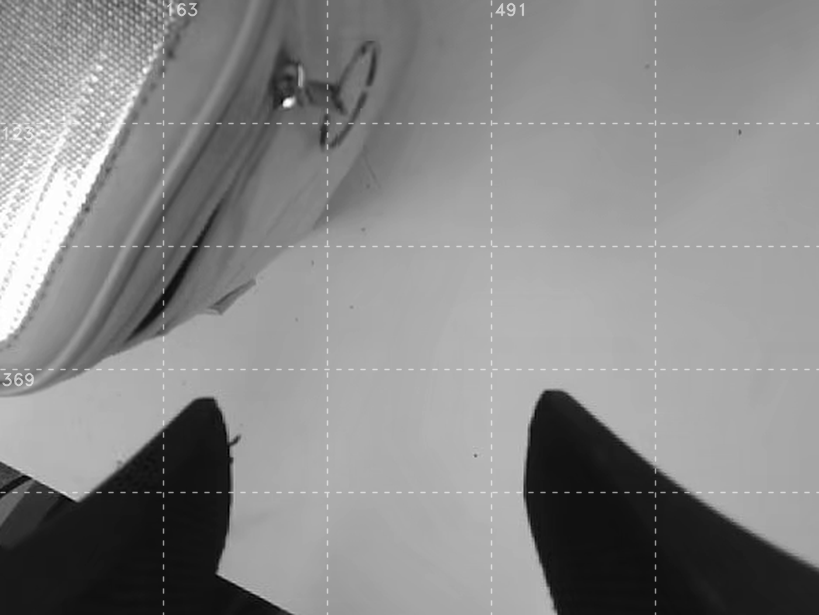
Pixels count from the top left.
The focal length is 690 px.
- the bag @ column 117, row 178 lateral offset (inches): 2 left
